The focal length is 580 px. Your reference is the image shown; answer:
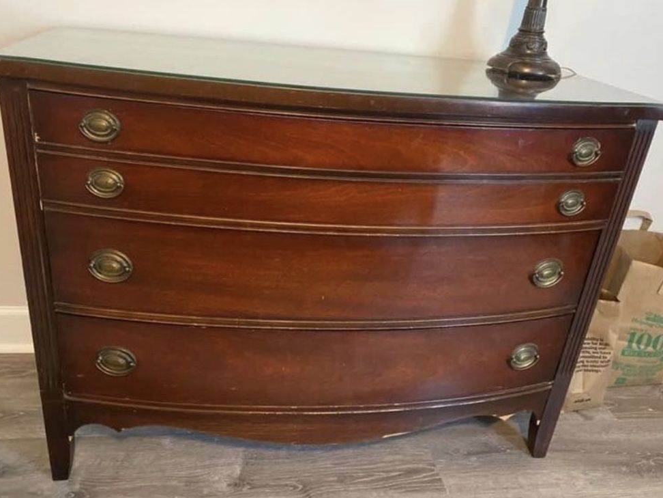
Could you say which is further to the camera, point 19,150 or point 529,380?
point 529,380

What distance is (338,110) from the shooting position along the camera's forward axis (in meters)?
1.00

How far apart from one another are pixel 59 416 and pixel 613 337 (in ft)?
4.94

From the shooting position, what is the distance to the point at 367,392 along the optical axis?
4.32 ft

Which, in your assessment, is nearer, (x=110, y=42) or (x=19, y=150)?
(x=19, y=150)

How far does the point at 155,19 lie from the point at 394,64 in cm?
61

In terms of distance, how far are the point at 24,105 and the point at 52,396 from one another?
620mm

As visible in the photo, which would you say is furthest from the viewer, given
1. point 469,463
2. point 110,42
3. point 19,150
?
point 469,463

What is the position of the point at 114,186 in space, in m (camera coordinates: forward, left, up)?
(1.03, 0.39, 0.11)

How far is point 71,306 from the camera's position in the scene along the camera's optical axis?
3.75ft

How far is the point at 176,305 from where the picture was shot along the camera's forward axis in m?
1.15

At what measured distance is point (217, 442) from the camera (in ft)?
4.94

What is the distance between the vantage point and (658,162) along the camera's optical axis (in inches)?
73.4

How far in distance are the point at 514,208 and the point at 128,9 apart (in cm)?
103

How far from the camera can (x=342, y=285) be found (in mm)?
1173

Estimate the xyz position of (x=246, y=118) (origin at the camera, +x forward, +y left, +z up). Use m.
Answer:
(0.99, 0.15, 0.22)

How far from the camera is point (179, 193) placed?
41.1 inches

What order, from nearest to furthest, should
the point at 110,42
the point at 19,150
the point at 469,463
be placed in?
1. the point at 19,150
2. the point at 110,42
3. the point at 469,463

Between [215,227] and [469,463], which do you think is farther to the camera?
[469,463]

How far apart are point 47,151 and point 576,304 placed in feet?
3.82

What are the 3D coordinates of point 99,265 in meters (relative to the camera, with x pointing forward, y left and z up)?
(1.11, 0.44, -0.03)

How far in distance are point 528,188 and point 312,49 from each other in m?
0.64

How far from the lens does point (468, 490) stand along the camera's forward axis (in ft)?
4.81
